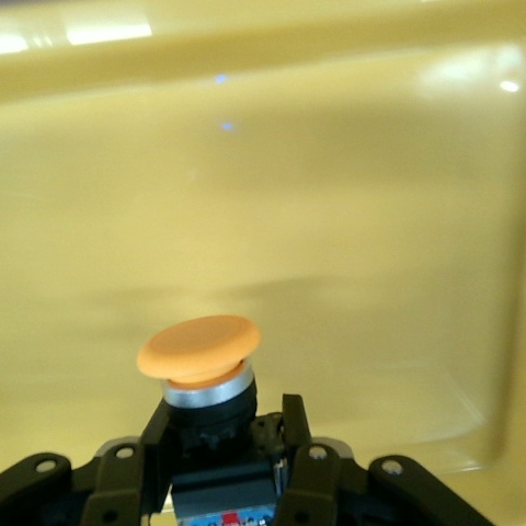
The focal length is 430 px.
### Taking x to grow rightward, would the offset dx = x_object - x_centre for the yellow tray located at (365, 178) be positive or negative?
positive

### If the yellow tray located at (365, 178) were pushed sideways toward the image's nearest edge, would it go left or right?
right

